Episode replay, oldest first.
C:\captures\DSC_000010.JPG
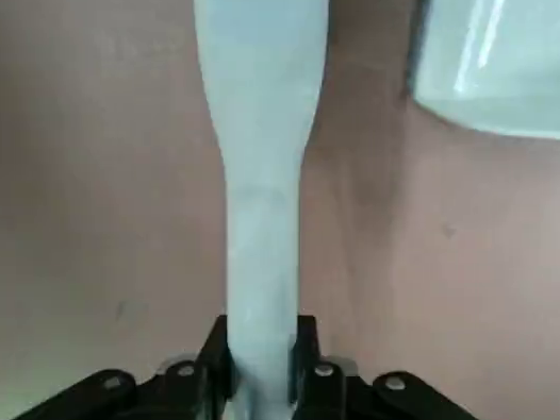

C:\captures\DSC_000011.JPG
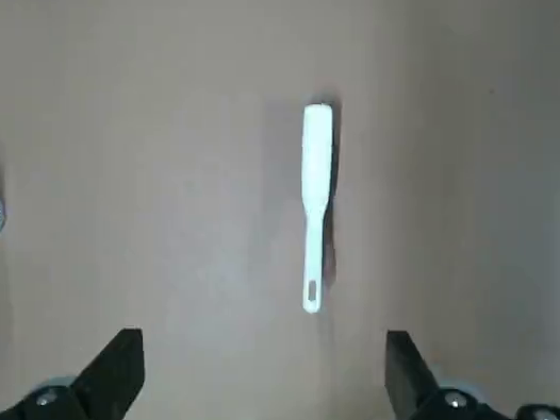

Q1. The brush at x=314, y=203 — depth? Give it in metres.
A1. 0.557

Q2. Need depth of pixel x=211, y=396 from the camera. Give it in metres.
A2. 0.672

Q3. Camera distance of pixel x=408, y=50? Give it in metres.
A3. 0.574

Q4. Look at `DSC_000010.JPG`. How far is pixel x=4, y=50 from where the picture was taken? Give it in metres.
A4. 0.192

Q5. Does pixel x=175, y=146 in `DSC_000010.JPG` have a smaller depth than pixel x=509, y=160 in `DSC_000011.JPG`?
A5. yes

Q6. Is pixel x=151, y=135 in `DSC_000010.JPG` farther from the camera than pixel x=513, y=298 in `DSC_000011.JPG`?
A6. no

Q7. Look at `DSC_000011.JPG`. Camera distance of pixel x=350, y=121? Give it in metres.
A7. 0.595

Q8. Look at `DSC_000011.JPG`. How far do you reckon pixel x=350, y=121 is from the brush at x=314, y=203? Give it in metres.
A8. 0.137

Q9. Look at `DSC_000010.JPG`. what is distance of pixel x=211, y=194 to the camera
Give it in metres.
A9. 0.219

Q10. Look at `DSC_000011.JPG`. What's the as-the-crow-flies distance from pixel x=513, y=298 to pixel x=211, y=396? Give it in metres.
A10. 0.493

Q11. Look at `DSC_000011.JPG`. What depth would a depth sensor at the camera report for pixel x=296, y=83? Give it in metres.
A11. 0.595

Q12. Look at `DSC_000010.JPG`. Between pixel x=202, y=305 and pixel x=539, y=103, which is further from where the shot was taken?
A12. pixel x=202, y=305

